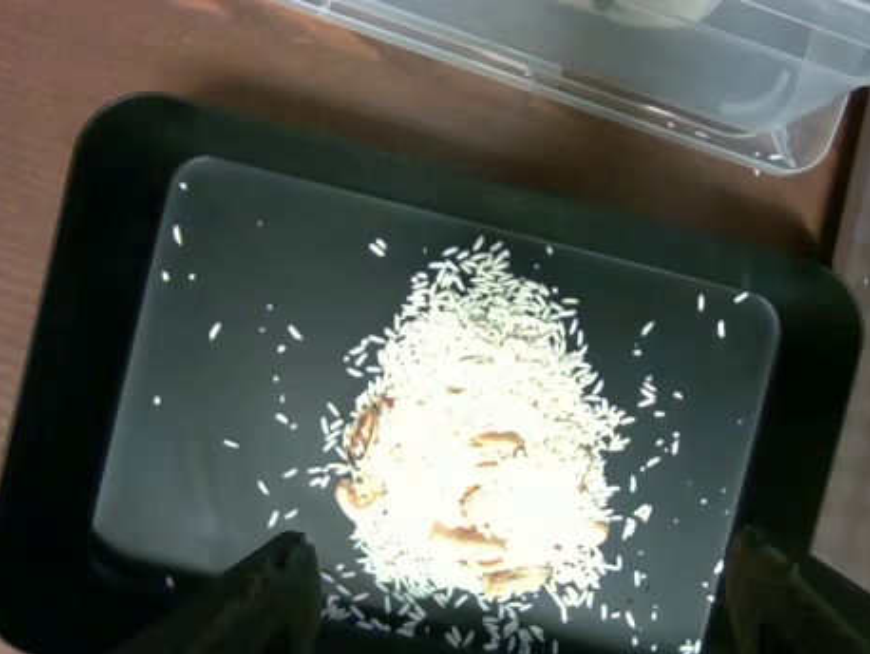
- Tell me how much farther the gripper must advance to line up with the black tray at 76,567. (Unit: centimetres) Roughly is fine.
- Roughly 10 cm.
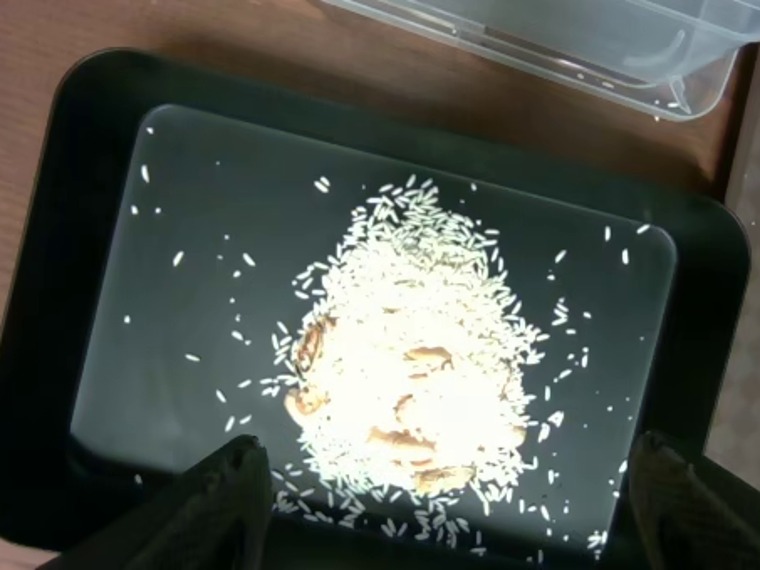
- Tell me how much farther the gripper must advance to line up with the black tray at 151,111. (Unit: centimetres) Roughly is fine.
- Roughly 17 cm.
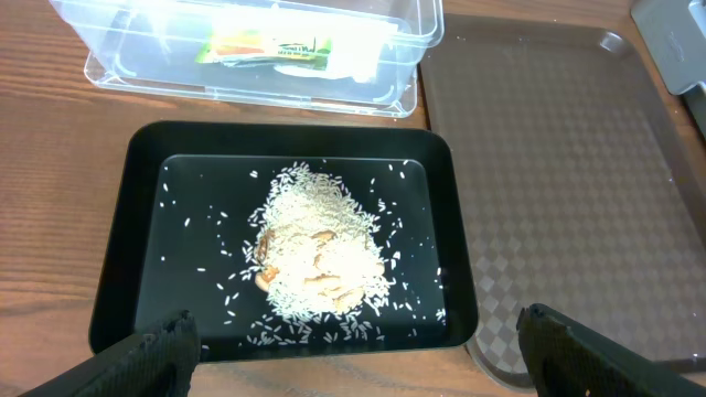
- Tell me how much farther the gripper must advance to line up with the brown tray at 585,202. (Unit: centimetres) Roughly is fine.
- Roughly 26 cm.
